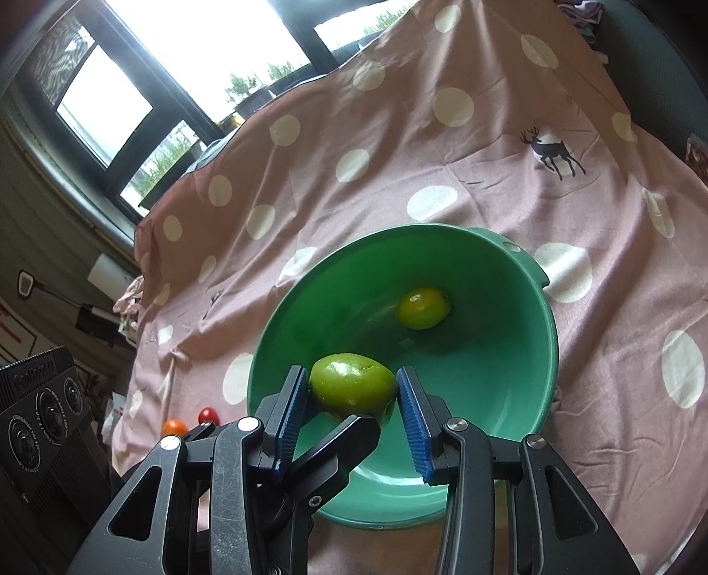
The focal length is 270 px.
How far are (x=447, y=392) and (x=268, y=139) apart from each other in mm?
546

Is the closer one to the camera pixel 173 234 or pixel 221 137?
pixel 173 234

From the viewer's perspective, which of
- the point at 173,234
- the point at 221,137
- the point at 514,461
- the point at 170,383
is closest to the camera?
the point at 514,461

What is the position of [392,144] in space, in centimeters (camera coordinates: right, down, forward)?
(6.5, -26.3, 39.3)

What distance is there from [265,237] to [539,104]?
1.679 ft

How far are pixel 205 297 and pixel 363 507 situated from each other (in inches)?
19.72

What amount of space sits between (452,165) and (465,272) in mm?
237

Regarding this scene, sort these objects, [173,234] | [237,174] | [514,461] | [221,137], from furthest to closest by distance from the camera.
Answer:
[221,137]
[173,234]
[237,174]
[514,461]

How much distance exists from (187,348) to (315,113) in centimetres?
49.6

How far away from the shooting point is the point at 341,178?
42.6 centimetres

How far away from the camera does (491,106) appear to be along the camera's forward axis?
0.287 meters

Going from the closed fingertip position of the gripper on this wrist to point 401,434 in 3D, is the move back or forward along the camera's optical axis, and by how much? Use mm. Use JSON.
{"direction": "forward", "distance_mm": 64}

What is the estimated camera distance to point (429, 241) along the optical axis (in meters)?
0.199

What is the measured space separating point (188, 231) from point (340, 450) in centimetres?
67.7

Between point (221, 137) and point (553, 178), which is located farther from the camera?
point (221, 137)

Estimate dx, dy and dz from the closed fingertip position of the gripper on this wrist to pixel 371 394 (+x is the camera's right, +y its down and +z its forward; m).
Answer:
(0.006, 0.001, -0.023)

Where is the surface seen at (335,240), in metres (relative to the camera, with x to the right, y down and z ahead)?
(-0.024, -0.086, 0.365)

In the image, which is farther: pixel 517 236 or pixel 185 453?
pixel 517 236

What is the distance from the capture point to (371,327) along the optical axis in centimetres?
25.6

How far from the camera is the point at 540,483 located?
1.89 inches

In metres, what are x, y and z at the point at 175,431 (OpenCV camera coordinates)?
(-0.250, 0.181, 0.295)

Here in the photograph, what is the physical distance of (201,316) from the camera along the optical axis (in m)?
0.468

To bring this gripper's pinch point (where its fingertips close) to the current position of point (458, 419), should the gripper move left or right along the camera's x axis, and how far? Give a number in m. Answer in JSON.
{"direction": "right", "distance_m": 0.034}

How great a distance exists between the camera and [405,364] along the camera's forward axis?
0.739 feet

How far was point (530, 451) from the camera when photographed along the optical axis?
0.060 metres

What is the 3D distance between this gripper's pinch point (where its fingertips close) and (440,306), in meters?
0.113

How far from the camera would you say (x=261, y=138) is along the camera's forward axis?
1.533ft
